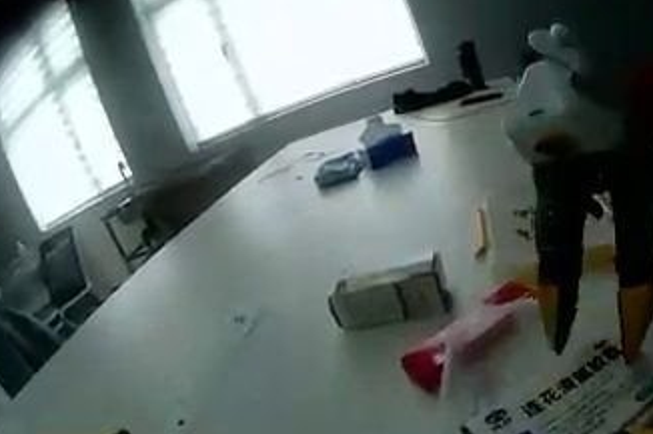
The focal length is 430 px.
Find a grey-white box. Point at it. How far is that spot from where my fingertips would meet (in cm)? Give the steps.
Where the fingertips would meet: at (373, 405), depth ≈ 12.4 cm
Grey-white box: at (389, 297), depth ≈ 45.6 cm
Forward = object depth - fingertip depth = 45.6 - 12.4 = 33.2 cm
Right of the fingertips ≈ 1.1 cm
Down from the fingertips ≈ 0.9 cm
Straight-line distance = √(forward² + right² + down²) = √(33.2² + 1.1² + 0.9²) = 33.2 cm
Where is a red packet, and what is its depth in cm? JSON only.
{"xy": [447, 343], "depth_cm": 37.7}
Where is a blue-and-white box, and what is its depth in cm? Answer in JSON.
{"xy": [569, 423], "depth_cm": 21.1}
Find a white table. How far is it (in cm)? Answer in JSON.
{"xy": [249, 413], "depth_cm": 41.1}
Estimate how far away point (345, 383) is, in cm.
41.0
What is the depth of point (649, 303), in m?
0.214
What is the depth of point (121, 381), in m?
0.552
